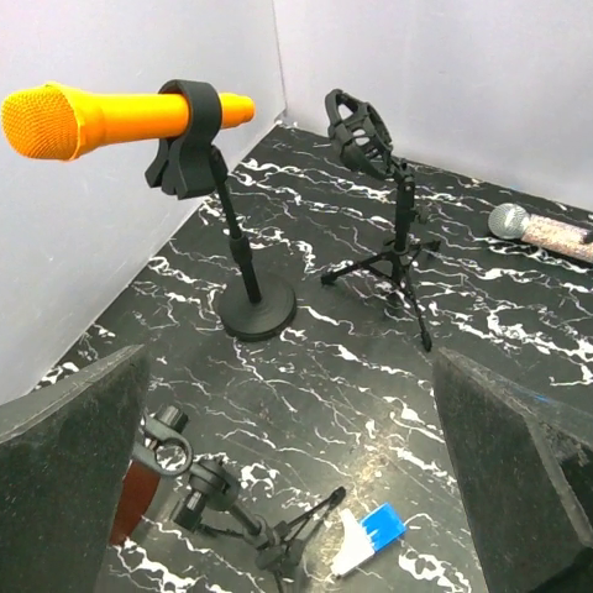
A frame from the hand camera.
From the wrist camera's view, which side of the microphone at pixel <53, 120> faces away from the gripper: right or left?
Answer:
left
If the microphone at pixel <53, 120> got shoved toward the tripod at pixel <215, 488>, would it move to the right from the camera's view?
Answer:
yes
